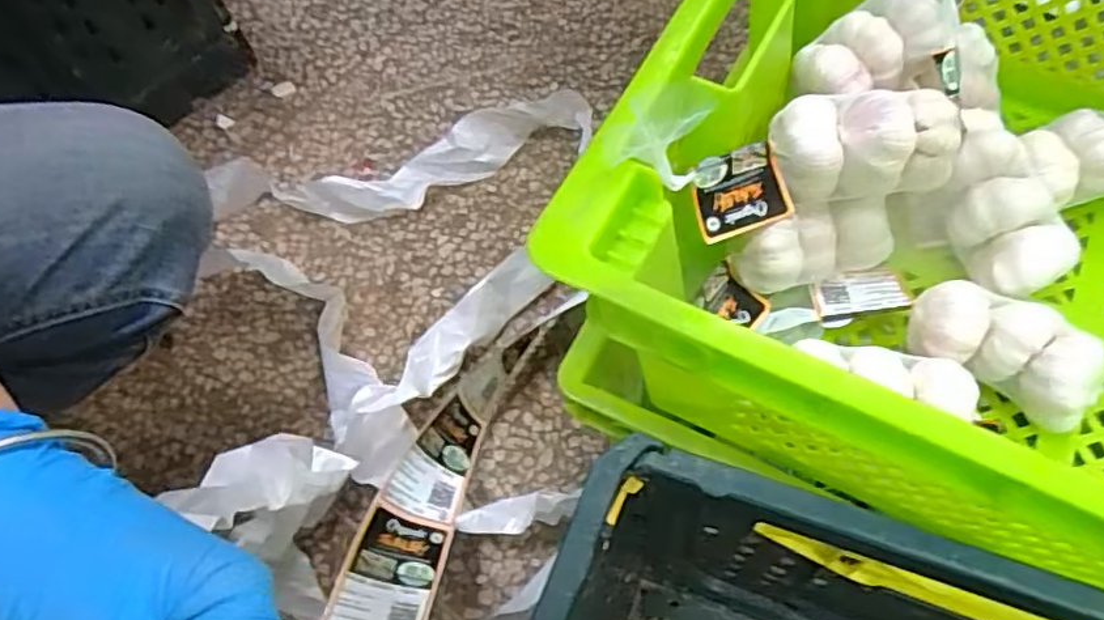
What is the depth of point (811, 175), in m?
0.421
